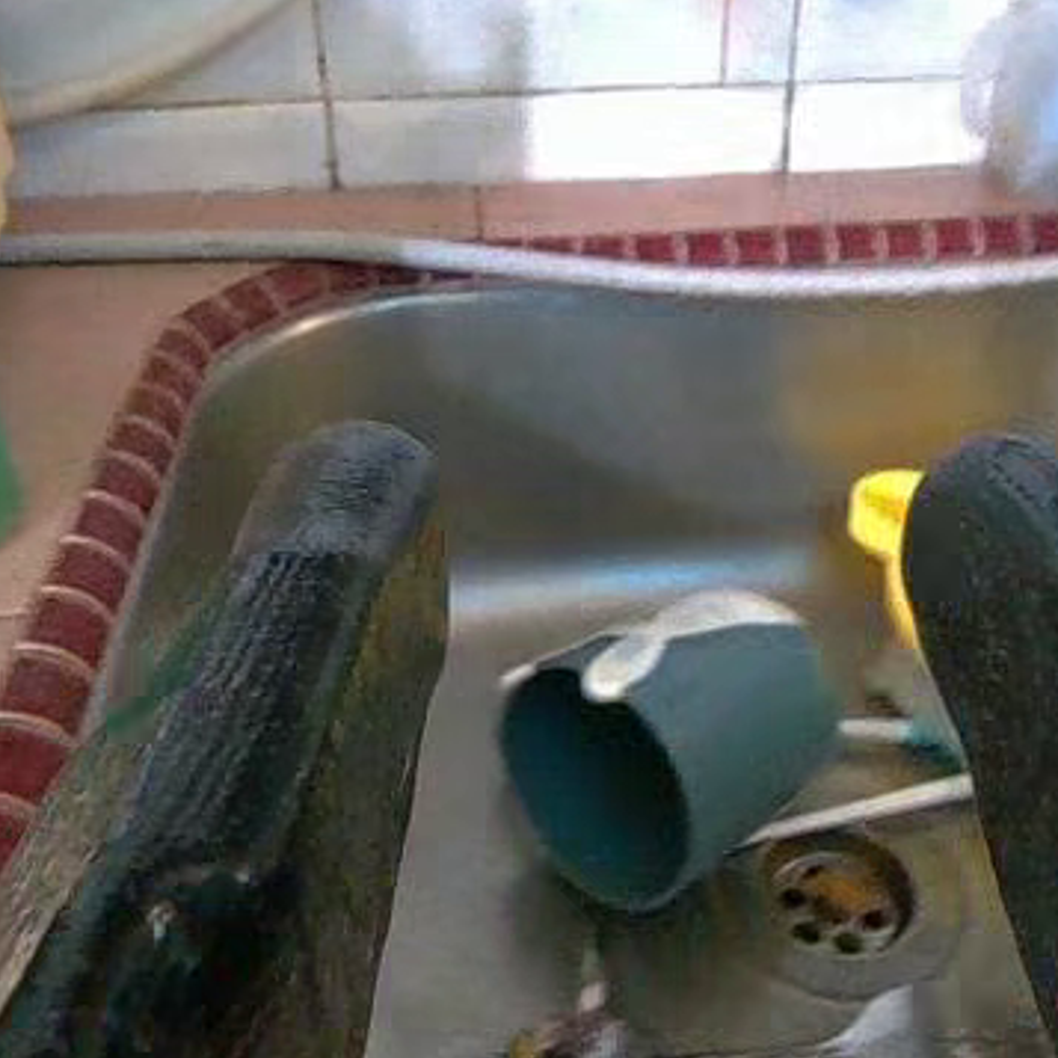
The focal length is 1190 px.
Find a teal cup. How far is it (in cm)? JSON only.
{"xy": [671, 757], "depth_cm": 34.5}
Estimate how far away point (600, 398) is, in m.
0.463
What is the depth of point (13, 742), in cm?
23.2
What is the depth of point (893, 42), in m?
0.504
